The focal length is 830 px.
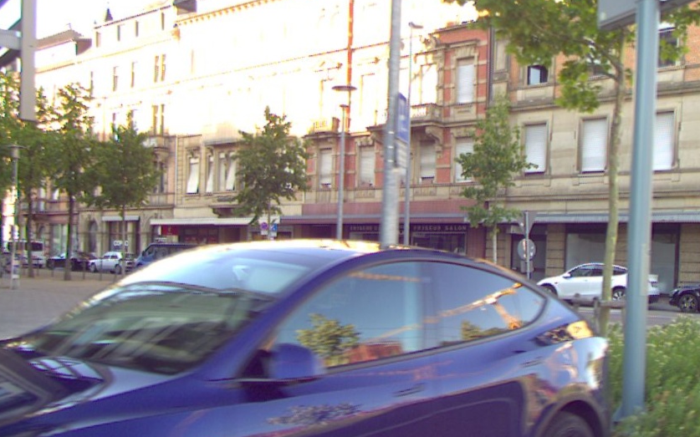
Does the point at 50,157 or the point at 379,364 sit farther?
the point at 50,157

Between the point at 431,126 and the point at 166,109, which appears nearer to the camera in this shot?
the point at 431,126

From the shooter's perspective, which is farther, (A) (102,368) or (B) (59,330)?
(B) (59,330)

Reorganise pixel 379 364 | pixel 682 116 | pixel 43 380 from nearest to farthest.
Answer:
pixel 43 380, pixel 379 364, pixel 682 116

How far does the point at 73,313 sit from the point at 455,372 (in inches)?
77.3

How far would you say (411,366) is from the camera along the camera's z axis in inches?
150

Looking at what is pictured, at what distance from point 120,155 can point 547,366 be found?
31.7 m

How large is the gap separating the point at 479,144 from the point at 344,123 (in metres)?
22.0

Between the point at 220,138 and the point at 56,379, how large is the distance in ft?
154

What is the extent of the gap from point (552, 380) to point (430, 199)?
36.0 m

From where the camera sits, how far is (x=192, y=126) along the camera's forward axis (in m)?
53.8

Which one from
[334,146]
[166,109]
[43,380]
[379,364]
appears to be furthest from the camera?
[166,109]

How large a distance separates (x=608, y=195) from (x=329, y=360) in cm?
3324

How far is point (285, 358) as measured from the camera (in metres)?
3.19

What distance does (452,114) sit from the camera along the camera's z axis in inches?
1577

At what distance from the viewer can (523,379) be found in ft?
14.4

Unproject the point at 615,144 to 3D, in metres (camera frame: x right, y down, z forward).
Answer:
(11.00, -2.94, 34.62)

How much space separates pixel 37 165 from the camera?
1601 inches

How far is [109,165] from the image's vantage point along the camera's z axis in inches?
1326

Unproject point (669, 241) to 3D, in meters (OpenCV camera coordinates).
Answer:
(12.59, 0.88, 32.55)

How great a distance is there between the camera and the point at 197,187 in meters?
53.2

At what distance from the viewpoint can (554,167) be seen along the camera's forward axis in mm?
36401

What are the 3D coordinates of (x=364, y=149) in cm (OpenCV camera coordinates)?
(77, -346, 4419)
